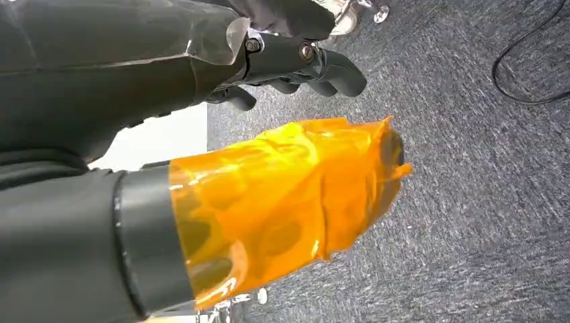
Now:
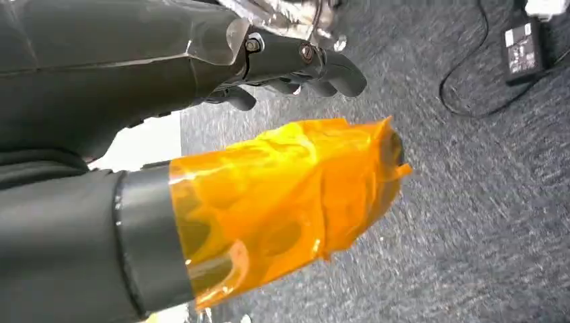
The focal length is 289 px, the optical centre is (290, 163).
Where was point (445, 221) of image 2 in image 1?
[484, 215]
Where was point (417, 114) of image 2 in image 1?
[463, 96]
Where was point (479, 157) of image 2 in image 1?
[533, 147]
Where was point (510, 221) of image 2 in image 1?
[563, 222]
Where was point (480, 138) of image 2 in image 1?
[537, 126]
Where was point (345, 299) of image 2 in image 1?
[364, 285]
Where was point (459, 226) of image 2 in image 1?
[500, 222]
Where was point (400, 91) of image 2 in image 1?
[446, 69]
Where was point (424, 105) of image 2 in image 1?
[472, 87]
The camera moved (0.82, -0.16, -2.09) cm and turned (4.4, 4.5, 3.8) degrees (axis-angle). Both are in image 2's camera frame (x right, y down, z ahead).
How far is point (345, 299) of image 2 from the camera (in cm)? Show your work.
Match in image 1: (364, 285)
Lens distortion: small
Without the rotation = (364, 285) rotated by (-4.4, -4.5, -3.8) degrees = (351, 305)
Disparity in x = 351 − 345 = 6 px, too small to triangulate
Depth ≈ 51.1 cm
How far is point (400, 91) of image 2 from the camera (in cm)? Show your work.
Match in image 1: (446, 69)
Lens distortion: small
Without the rotation = (446, 69) rotated by (-4.4, -4.5, -3.8) degrees = (409, 87)
Disparity in x = 409 − 400 = 9 px, too small to triangulate
Depth ≈ 48.8 cm
